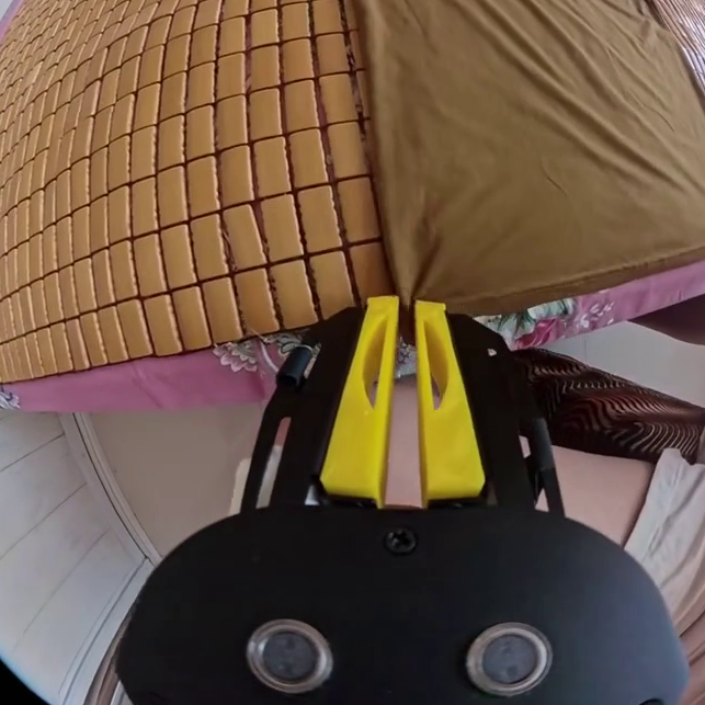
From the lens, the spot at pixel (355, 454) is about 7.2 centimetres away.
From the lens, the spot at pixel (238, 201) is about 16.7 centimetres away.
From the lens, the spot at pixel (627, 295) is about 18.4 centimetres away.
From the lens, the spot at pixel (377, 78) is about 14.2 centimetres away.
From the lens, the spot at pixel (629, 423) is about 22.1 centimetres away.
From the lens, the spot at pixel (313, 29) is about 13.6 centimetres away.
